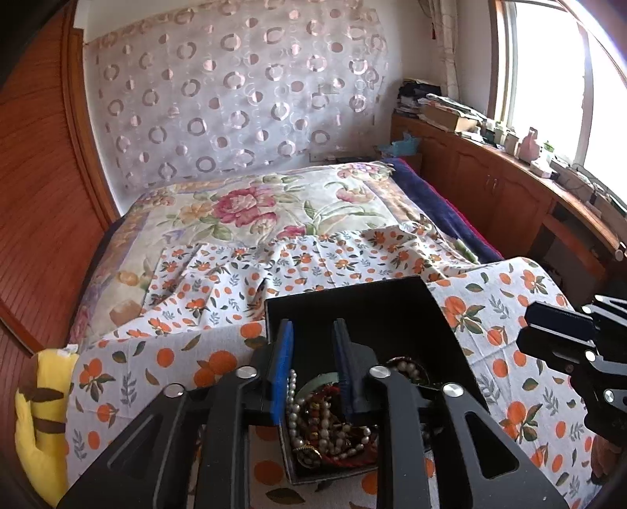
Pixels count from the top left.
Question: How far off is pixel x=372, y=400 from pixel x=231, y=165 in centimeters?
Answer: Around 198 cm.

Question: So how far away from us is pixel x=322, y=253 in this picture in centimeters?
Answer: 70 cm from the camera.

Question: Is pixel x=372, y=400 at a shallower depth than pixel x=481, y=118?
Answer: yes

